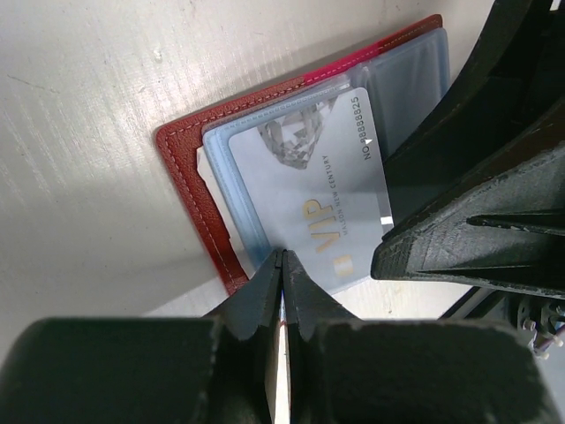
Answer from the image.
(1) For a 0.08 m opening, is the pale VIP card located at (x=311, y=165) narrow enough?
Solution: yes
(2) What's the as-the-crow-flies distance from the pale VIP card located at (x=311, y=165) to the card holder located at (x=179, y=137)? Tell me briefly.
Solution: Best guess: 0.051 m.
